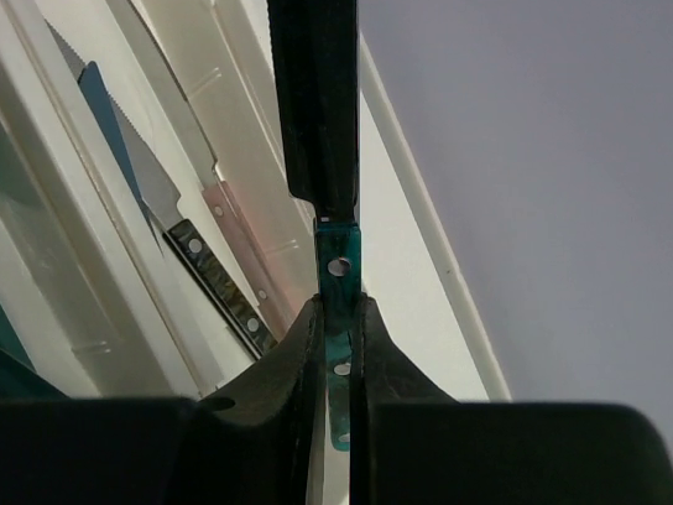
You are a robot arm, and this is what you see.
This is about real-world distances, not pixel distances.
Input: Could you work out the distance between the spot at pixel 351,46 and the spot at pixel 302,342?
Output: 2.4 inches.
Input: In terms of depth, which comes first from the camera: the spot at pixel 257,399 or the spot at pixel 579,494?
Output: The spot at pixel 579,494.
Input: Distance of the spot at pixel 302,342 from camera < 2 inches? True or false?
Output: False.
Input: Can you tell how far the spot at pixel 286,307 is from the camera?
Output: 10.0 inches.
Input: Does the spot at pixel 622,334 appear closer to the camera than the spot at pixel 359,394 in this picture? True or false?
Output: False.
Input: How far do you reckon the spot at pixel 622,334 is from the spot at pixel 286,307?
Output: 11.1 inches.
